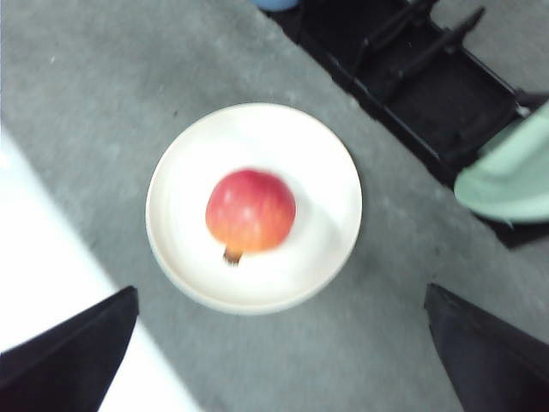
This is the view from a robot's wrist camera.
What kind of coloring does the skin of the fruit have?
Red blending into yellow-orange
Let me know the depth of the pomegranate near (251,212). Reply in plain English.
Relative to the camera, the pomegranate near (251,212) sits at a depth of 12 in.
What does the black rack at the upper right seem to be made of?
It looks like it is made of plastic.
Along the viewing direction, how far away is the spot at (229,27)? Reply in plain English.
The distance between the camera and the spot at (229,27) comes out to 17 in.
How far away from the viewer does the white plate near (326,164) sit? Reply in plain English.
The range from the camera to the white plate near (326,164) is 15 in.
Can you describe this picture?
A red pomegranate sits on a white plate on a gray surface, with a black rack and a pale green item at the upper right and dark gripper fingers at the lower edges.
